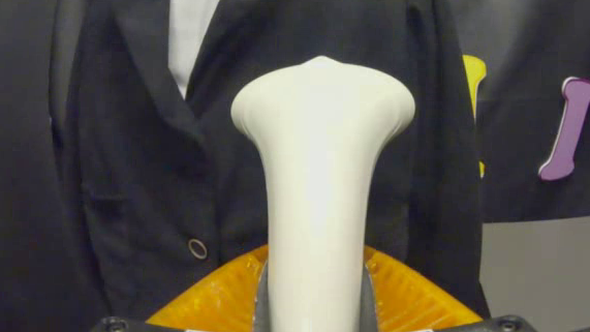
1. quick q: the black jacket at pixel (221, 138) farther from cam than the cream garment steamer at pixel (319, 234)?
yes
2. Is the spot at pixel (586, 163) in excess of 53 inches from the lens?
no
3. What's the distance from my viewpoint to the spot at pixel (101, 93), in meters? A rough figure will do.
0.31 meters from the camera.
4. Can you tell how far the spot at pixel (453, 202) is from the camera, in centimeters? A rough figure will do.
Maybe 27 centimeters.
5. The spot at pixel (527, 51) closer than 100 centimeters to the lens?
yes
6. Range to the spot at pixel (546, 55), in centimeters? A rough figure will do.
It's roughly 58 centimeters from the lens.
